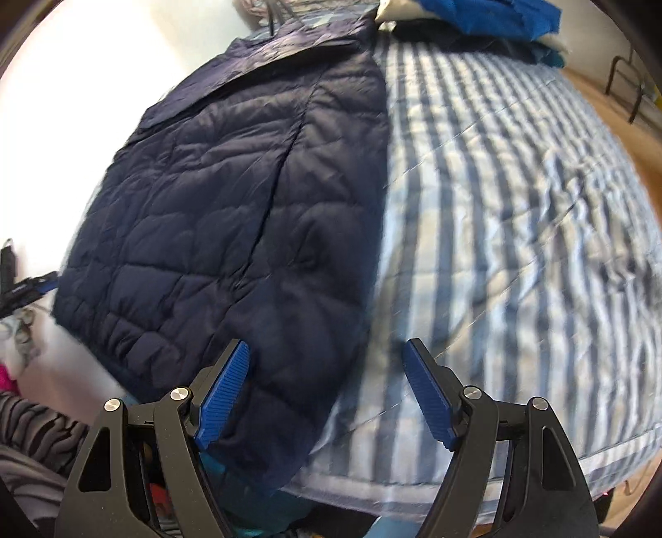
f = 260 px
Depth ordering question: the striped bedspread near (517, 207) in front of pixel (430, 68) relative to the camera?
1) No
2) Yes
2)
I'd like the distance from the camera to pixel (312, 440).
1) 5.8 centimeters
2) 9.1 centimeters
2)
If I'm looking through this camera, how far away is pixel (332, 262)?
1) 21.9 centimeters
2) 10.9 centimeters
2)
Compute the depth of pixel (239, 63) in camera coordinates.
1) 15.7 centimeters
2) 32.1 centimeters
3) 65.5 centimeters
2)
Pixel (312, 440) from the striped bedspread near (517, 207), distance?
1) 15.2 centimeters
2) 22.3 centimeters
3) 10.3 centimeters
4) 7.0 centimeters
1)
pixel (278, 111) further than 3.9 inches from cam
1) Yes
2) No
1)
